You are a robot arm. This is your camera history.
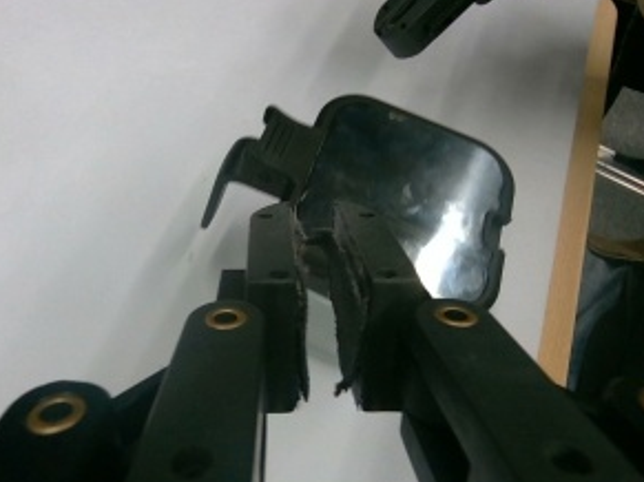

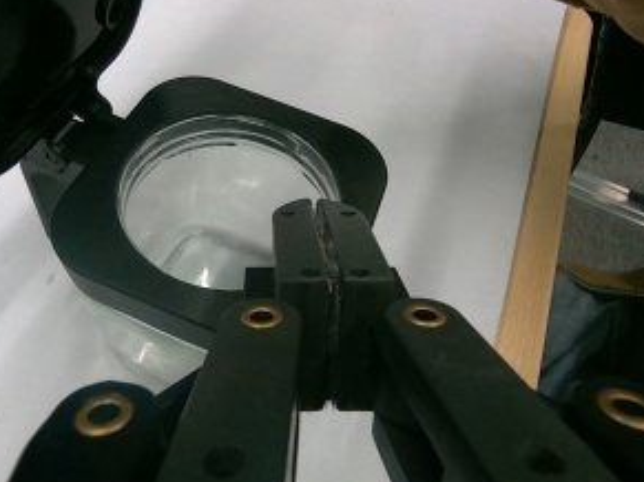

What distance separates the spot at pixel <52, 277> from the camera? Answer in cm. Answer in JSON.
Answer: {"value_cm": 18.3}
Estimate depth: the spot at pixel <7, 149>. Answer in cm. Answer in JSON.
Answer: {"value_cm": 10.5}
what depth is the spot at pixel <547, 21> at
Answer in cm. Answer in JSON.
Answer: {"value_cm": 36.9}
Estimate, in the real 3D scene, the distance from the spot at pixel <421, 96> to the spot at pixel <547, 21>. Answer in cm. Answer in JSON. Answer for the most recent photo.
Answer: {"value_cm": 15.1}
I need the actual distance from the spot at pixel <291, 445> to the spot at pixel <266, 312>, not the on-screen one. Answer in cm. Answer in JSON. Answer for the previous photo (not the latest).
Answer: {"value_cm": 13.9}
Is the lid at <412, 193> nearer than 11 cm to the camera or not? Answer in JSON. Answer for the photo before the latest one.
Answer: {"value": false}
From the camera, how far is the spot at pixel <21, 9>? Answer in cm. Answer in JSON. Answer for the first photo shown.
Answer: {"value_cm": 27.3}
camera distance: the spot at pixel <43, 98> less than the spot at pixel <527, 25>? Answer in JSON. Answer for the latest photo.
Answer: {"value": true}
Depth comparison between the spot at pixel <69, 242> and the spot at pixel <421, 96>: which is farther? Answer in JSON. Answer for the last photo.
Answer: {"value": "spot at pixel <421, 96>"}
